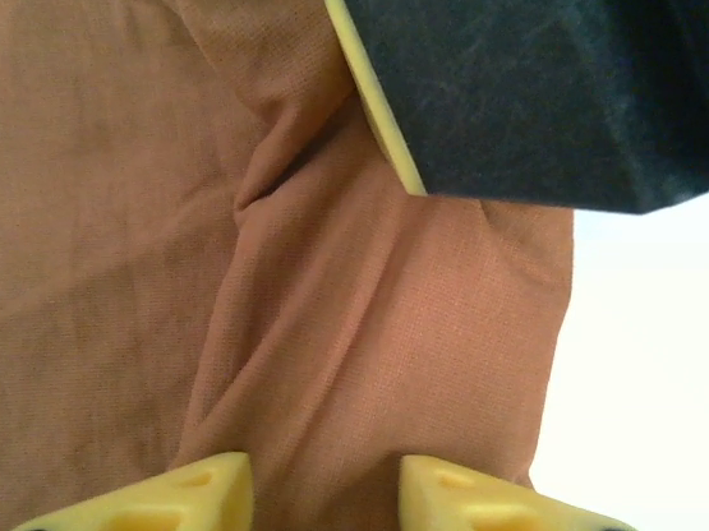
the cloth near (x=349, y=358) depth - 10.2 cm
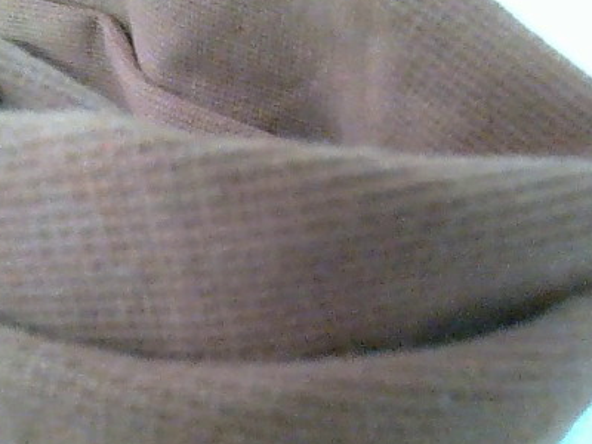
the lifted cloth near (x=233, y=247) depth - 5.8 cm
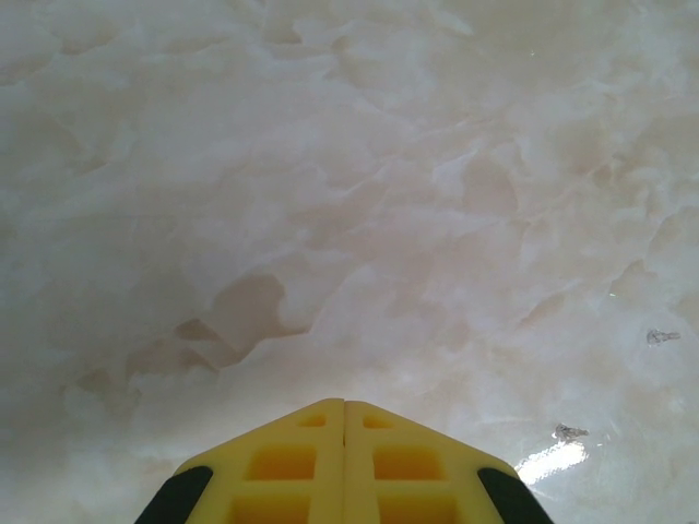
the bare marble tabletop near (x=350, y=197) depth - 16.1 cm
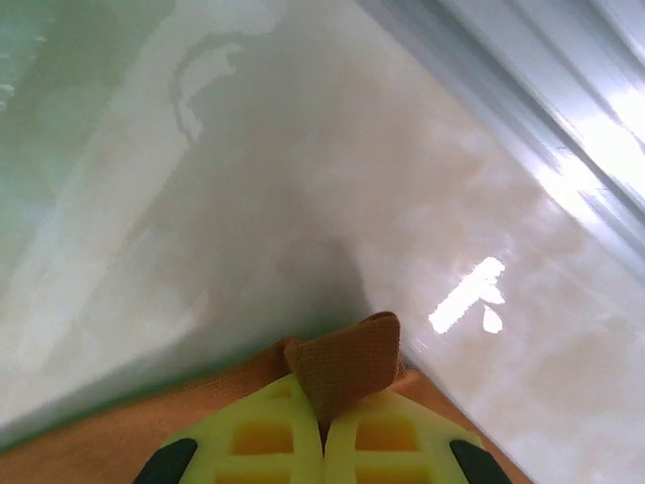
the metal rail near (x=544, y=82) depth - 8.4 cm
